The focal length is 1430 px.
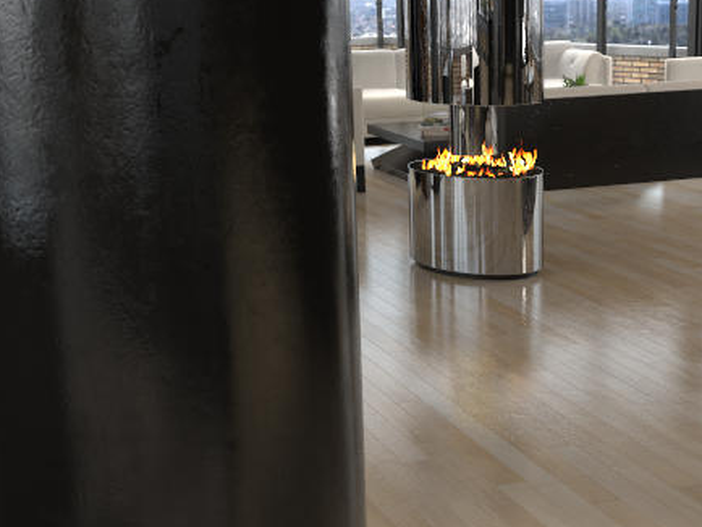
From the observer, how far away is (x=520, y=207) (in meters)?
7.23

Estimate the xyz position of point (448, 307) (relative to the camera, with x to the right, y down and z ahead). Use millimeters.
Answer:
(467, 214, 6786)

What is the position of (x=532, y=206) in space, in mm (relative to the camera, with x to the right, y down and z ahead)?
(927, -290, 7271)

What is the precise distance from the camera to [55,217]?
2.21 m

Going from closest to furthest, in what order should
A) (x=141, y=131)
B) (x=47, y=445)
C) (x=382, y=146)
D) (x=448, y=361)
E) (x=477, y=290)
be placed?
(x=141, y=131) → (x=47, y=445) → (x=448, y=361) → (x=477, y=290) → (x=382, y=146)

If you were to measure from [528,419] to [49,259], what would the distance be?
3.13 m

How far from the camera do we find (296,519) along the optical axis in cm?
232

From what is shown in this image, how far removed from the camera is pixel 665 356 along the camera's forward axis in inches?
230

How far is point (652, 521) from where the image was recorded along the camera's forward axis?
4136 millimetres

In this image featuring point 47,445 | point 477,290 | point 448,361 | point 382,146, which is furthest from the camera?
point 382,146

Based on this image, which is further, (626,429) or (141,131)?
(626,429)

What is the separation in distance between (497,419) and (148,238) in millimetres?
3106

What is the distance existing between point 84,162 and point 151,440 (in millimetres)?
445

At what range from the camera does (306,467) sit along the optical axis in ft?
7.58

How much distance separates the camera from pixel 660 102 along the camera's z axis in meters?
9.12

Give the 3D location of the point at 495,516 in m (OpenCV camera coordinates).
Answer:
(0.43, 0.76, 4.22)

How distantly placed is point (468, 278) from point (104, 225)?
529 centimetres

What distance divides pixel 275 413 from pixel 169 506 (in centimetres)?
23

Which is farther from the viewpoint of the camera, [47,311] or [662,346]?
[662,346]

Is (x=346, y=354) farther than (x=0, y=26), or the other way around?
(x=346, y=354)

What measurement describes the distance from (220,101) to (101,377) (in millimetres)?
474

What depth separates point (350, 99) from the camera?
7.59 ft

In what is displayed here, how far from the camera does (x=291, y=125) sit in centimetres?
220
